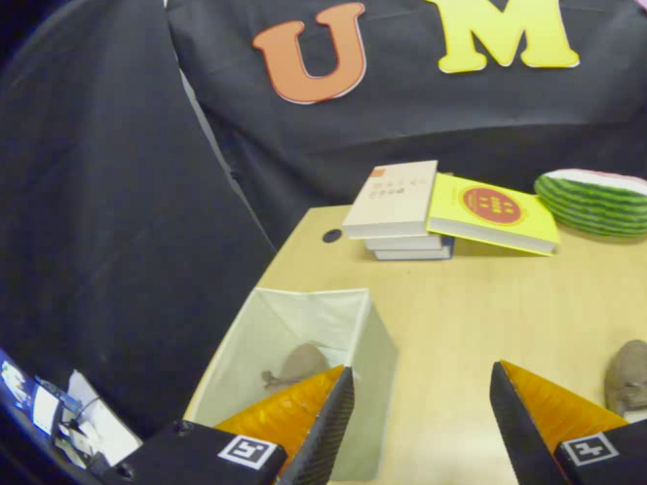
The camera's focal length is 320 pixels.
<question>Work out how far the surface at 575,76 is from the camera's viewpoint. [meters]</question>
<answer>0.458 m.</answer>
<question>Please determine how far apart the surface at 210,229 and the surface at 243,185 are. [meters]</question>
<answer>0.209 m.</answer>
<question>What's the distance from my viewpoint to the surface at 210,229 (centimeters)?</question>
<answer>104.5 cm.</answer>
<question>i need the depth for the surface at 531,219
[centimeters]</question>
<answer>51.4 cm.</answer>
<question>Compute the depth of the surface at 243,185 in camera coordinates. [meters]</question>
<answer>1.110 m.</answer>
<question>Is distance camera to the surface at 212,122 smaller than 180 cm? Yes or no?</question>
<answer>Yes.</answer>
